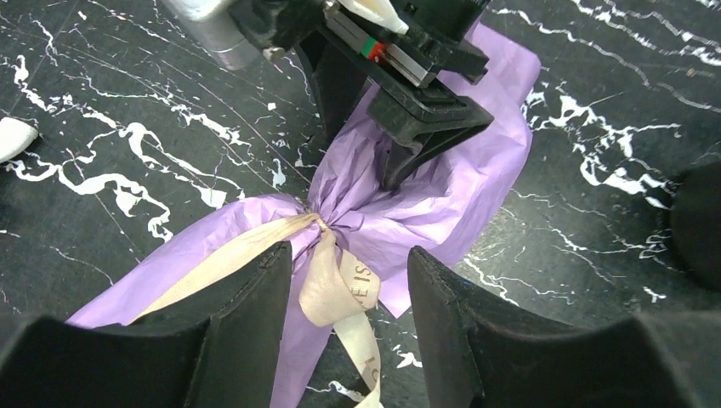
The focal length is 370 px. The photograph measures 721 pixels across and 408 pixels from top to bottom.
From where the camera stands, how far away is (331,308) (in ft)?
0.658

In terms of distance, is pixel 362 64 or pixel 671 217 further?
pixel 671 217

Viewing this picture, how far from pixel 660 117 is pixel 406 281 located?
242 mm

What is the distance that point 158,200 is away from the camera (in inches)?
10.29

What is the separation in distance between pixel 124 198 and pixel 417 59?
0.231 metres

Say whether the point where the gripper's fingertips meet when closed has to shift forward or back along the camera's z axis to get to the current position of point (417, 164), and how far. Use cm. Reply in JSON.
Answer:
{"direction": "forward", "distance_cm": 6.6}

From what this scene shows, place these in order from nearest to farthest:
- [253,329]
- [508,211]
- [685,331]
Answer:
1. [685,331]
2. [253,329]
3. [508,211]

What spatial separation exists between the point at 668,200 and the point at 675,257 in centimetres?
4.4

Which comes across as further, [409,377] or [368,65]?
[409,377]

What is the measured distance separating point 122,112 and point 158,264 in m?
0.144

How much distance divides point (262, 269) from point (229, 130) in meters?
0.190

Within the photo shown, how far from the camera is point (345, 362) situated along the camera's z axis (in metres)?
0.249

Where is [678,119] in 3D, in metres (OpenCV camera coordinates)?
(0.257, -0.070, 0.288)

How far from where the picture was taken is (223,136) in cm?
27.1

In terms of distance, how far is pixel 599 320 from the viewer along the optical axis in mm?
260

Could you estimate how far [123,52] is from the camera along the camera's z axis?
27.9cm

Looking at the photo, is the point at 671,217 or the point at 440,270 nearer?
the point at 440,270

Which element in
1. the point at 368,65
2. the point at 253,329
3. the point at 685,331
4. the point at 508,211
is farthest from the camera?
the point at 508,211

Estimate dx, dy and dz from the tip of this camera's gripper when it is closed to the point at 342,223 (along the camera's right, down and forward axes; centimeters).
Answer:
(-0.5, -0.8, 7.3)

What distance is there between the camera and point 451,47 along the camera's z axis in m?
0.141

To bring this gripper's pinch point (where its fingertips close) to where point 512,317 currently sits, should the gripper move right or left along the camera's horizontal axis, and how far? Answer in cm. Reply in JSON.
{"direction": "right", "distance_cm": 3.5}

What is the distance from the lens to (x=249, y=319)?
91 millimetres

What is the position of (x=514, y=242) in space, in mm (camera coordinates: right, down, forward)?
(117, 26, 267)

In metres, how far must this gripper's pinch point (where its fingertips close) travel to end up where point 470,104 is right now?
0.096

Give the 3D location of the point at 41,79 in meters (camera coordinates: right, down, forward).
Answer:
(-0.235, -0.096, 0.272)

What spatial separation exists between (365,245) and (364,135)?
0.224 ft

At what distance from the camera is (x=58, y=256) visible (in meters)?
0.252
